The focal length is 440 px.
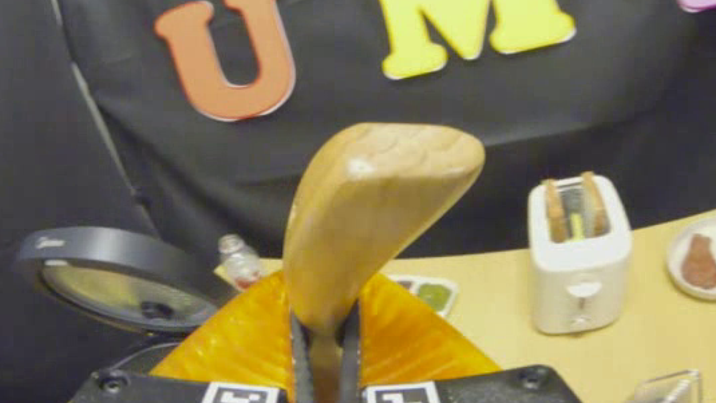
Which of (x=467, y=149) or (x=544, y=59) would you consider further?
(x=544, y=59)

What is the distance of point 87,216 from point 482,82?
1011 millimetres

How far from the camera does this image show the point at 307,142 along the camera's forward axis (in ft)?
2.871

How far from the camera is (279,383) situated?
89 mm

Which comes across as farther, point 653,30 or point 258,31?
point 258,31

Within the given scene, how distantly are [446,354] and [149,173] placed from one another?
98.2cm

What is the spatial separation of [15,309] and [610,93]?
1575 mm

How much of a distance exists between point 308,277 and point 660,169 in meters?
0.863

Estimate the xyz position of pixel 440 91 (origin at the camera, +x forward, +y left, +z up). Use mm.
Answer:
(774, -158, 226)

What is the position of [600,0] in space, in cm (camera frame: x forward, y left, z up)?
(60.0, -44.7, 36.4)

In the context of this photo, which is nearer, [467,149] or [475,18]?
[467,149]

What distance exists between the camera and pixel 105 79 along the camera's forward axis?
32.06 inches

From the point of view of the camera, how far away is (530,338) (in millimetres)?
566

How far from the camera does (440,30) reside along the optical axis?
0.719 metres

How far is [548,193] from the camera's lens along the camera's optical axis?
0.588 metres

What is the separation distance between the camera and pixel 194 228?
98.8cm

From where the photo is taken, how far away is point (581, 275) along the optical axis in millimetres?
462

